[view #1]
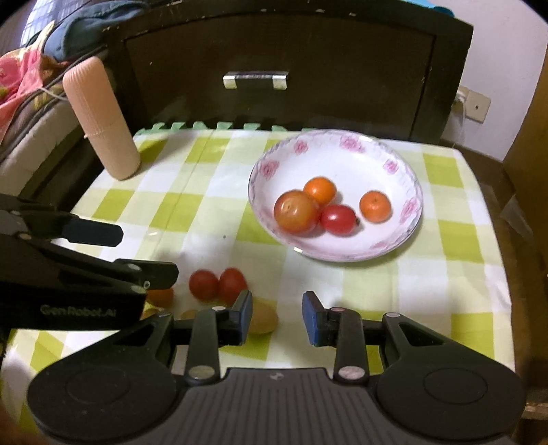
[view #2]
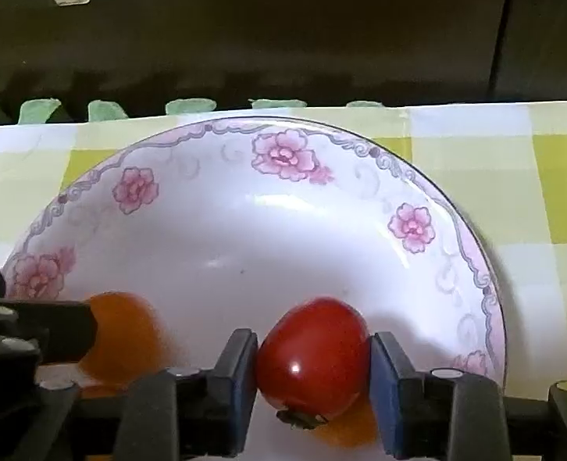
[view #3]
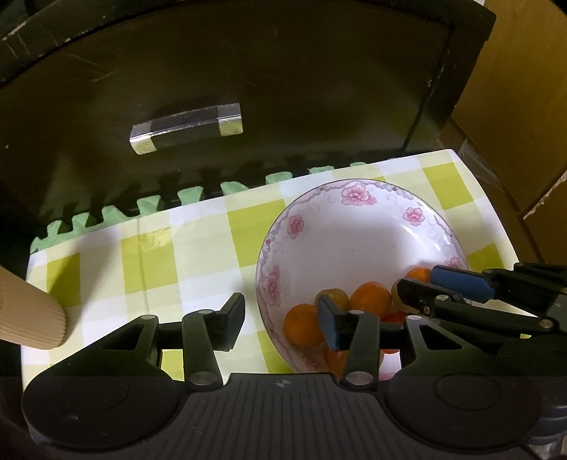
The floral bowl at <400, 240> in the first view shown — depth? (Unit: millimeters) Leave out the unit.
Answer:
207
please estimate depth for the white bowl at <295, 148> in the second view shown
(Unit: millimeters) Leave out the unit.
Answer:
229
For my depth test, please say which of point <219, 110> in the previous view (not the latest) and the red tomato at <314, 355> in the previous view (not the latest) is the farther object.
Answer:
point <219, 110> in the previous view (not the latest)
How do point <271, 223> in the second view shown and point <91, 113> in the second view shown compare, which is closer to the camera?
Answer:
point <271, 223> in the second view shown
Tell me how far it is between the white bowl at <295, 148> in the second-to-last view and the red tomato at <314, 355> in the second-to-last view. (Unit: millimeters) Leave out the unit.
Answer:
114
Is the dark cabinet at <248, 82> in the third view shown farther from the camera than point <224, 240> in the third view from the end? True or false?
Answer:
False.
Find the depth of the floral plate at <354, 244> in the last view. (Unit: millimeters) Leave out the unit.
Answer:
228
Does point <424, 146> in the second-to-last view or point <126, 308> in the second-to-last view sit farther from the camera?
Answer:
point <424, 146> in the second-to-last view
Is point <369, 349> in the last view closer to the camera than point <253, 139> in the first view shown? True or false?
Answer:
True.
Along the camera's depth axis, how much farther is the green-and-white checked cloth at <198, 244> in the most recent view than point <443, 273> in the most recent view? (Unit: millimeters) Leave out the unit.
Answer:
70
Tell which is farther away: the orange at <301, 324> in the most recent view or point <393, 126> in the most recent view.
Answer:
point <393, 126> in the most recent view
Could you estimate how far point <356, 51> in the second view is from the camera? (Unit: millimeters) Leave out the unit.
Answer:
255
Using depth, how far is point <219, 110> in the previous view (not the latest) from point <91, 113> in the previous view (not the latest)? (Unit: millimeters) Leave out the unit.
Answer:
69
